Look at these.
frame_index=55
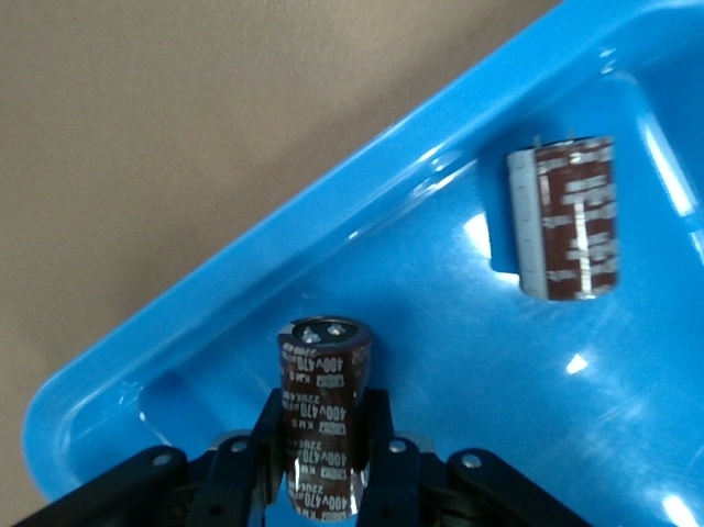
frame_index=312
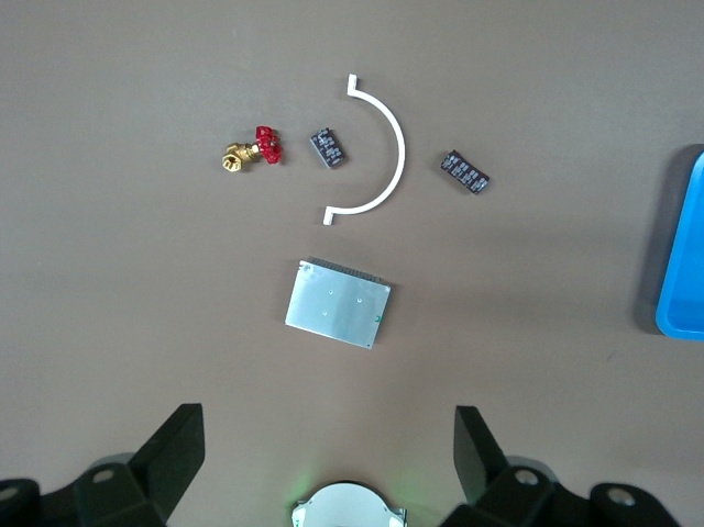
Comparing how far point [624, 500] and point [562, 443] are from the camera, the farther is point [562, 443].
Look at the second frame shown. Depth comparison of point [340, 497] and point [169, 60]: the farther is point [340, 497].
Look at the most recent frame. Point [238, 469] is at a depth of 720 mm.
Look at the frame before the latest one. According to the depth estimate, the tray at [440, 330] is 157 mm from the camera.
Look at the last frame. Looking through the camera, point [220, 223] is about 622 mm away.
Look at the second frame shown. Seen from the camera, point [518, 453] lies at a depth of 676 mm.
